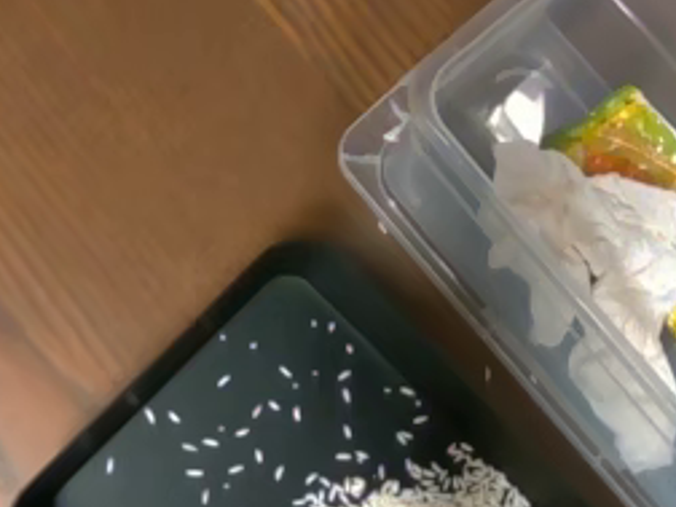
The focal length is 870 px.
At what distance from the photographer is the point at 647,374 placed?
0.368 metres

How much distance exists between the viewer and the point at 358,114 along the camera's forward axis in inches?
17.29

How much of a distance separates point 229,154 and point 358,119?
0.067 meters

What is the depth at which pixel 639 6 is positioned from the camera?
1.292 ft

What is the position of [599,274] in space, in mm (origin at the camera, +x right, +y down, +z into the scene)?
(118, 10, 403)

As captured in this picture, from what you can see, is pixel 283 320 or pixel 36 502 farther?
pixel 283 320

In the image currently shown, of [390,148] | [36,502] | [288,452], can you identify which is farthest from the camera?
[390,148]

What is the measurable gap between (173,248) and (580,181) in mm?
191

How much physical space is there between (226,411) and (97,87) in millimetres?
165

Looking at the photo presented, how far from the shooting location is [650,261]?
0.403 meters

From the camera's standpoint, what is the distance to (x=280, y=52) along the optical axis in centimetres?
43.6

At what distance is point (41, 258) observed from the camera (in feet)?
1.285

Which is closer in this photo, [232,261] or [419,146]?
[419,146]

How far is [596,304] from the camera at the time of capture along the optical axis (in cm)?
37.1

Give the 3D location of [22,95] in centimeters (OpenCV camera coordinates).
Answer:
(-14.8, -7.4, 40.4)

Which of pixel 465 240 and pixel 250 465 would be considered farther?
pixel 465 240

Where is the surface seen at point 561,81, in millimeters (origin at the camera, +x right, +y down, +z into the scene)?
(113, -87, 457)

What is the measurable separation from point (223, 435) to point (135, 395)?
0.044 meters

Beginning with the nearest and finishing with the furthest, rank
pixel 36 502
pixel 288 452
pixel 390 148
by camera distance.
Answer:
pixel 36 502 < pixel 288 452 < pixel 390 148

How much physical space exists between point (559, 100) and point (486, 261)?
98 mm

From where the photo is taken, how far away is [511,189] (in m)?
0.408

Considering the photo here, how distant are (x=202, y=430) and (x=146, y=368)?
0.125ft

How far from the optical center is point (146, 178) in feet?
1.344
